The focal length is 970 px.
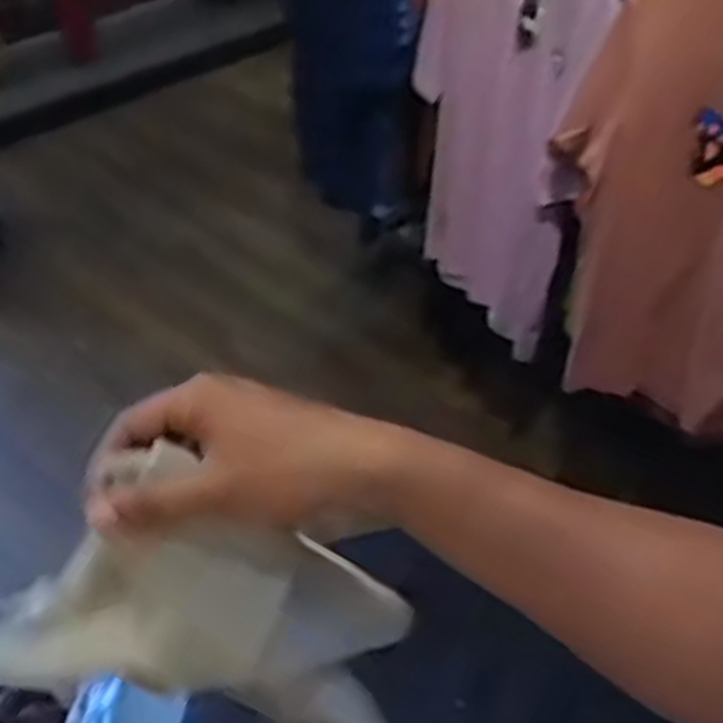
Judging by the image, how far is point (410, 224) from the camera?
275.5 cm

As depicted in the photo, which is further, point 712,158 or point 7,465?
point 7,465

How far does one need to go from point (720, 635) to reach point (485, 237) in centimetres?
144.1

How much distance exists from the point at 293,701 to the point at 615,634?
0.575ft

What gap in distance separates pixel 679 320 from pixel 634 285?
0.304ft

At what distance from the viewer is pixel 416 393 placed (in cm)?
217.3

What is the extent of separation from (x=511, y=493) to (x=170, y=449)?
16.8 cm

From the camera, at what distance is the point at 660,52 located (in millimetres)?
1267

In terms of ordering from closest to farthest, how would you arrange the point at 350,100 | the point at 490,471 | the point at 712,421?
the point at 490,471, the point at 712,421, the point at 350,100

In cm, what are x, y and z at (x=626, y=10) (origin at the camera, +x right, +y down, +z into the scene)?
(34.8, -46.2, 127.2)

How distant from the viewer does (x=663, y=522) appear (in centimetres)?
47.0

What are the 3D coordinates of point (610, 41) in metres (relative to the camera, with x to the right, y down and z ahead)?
(0.334, -0.428, 1.294)

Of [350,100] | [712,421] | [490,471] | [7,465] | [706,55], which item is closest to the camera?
[490,471]

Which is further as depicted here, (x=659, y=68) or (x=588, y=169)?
(x=588, y=169)

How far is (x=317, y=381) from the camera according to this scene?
2.370 metres

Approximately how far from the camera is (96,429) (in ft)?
7.552

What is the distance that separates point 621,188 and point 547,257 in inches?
12.54

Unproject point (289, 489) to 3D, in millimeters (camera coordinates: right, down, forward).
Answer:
(-34, 60, 454)

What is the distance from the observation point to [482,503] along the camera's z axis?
0.458 meters

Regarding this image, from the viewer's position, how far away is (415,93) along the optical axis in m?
1.828

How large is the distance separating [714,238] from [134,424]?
1.116 m

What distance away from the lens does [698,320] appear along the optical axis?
148.6 centimetres

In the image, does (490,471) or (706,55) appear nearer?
(490,471)
